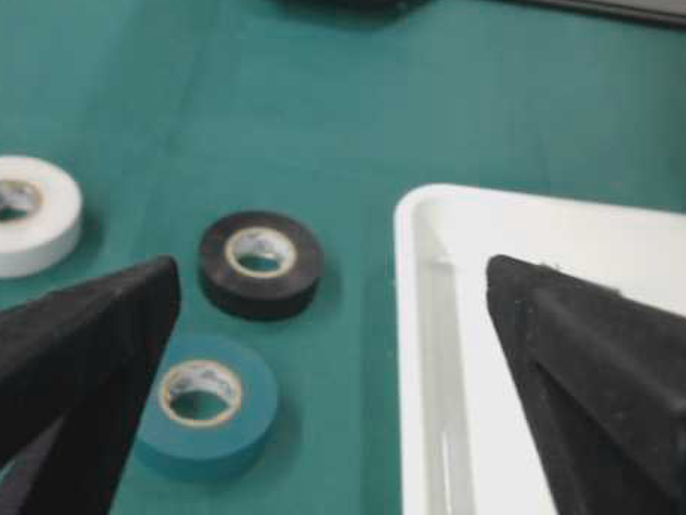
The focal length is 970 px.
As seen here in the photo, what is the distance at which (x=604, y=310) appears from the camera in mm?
117

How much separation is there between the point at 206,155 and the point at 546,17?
342 mm

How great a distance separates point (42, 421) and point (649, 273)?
19.47 inches

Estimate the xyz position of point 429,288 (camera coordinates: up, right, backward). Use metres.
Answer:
(-0.016, 0.047, -0.520)

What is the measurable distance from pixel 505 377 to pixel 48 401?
404 mm

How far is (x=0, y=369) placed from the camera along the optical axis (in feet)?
0.320

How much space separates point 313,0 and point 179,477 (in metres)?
0.432

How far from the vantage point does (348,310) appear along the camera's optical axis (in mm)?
506

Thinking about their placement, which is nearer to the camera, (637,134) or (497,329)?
(497,329)

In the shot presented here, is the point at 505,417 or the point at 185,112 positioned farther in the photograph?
the point at 185,112

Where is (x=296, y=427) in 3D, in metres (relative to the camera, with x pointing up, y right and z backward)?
(-0.079, -0.021, -0.448)

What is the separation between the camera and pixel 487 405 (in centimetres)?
47.5

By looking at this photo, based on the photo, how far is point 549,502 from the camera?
1.449 ft

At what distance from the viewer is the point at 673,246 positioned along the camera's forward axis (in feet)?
1.792

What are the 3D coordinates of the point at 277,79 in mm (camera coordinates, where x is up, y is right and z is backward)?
(120, -44, -651)

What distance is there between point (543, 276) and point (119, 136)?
18.93 inches

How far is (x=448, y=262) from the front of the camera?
54.1cm

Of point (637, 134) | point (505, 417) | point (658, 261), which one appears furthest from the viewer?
point (637, 134)

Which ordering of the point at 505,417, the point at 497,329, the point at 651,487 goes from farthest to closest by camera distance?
1. the point at 505,417
2. the point at 497,329
3. the point at 651,487

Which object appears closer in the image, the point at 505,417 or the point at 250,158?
the point at 505,417

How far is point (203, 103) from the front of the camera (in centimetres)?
61.8

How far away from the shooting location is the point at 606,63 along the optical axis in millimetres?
737

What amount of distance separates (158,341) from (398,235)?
35.6 centimetres
